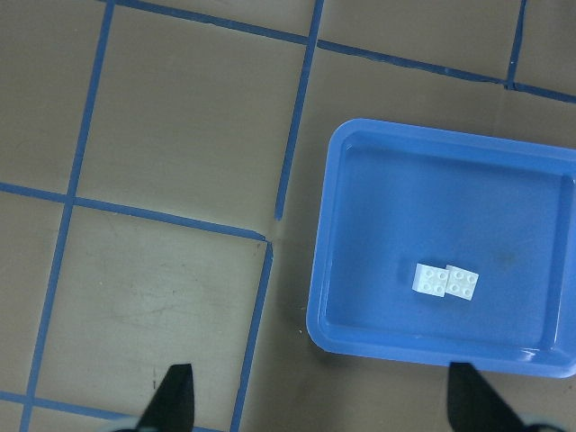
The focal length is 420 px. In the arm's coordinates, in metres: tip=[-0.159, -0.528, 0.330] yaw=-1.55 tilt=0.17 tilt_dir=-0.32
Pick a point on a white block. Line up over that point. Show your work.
White block: pixel (430, 279)
Where the gripper would land: (287, 279)
Gap right in the image ≈ 0.164 m
Gap up in the image ≈ -0.001 m
Image right, in the arm's axes = (cos(yaw), sin(yaw)) = (cos(-1.55), sin(-1.55)) = (0.021, -1.000)
Image up, in the arm's axes = (-sin(yaw), cos(yaw)) = (1.000, 0.021)
Move = gap right × image right + gap up × image up = 0.164 × (0.021, -1.000) + (-0.001) × (1.000, 0.021) = (0.002, -0.164) m
Goal = tip + move = (-0.159, -0.528) + (0.002, -0.164) = (-0.157, -0.692) m
Distance to move = √(0.002² + (-0.164)²) = 0.164 m
Lined up to begin with (within 0.02 m)? 0.164 ≥ 0.02, so no
